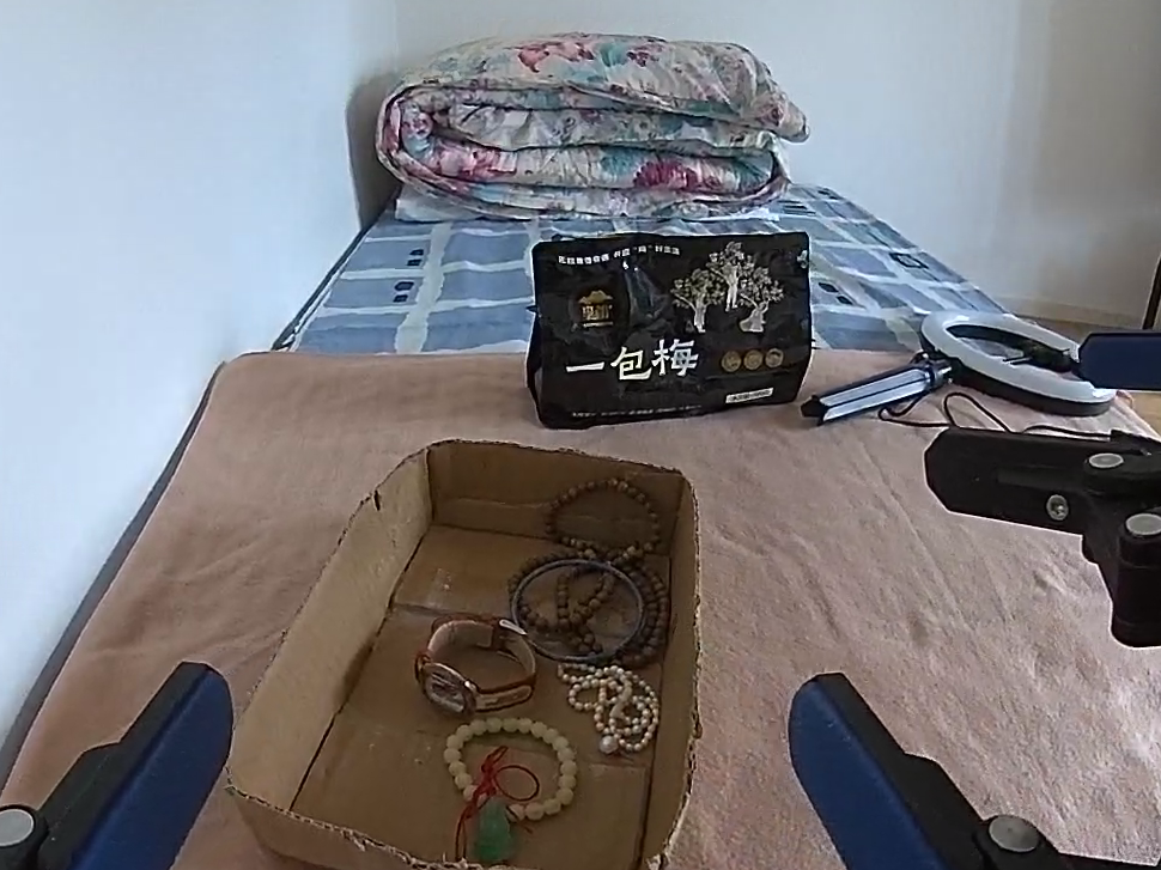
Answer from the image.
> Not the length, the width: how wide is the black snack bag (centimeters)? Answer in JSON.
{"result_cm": 14.5}
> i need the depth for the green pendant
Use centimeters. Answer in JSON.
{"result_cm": 28.4}
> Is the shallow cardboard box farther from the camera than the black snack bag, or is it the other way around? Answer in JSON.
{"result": "black snack bag"}
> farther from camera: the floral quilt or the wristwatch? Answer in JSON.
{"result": "floral quilt"}
